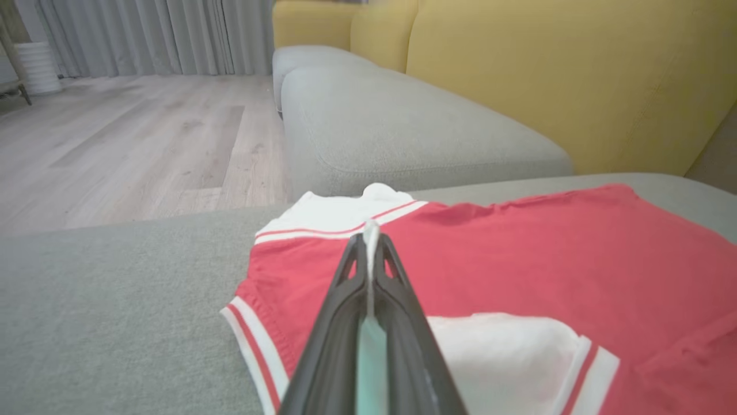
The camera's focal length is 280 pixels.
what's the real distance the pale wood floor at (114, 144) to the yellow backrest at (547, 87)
1768 mm
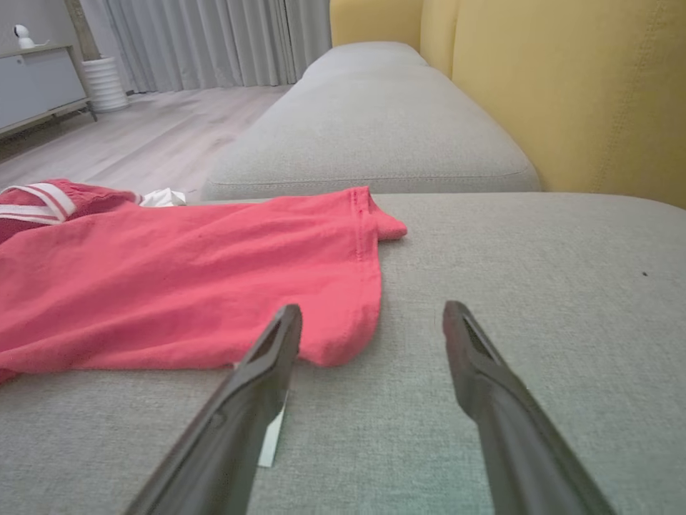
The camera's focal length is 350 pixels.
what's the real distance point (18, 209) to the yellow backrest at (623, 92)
646 mm
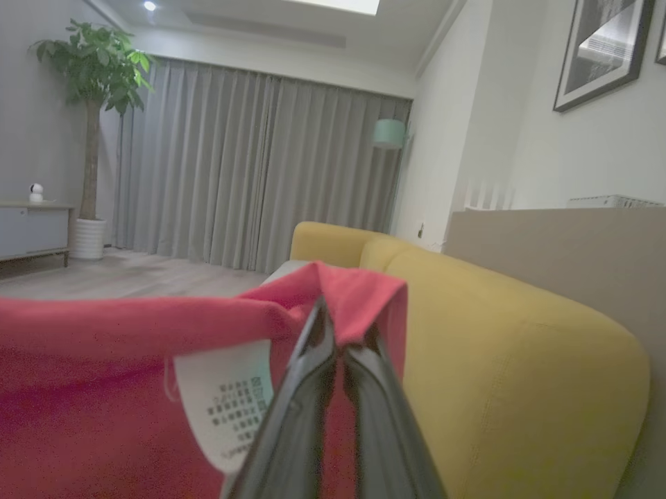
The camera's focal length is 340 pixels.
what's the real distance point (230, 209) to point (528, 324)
3553 mm
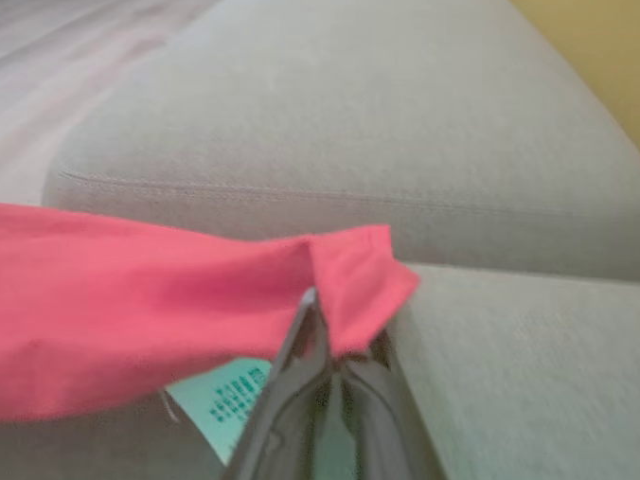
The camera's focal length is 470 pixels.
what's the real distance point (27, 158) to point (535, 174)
1105 mm
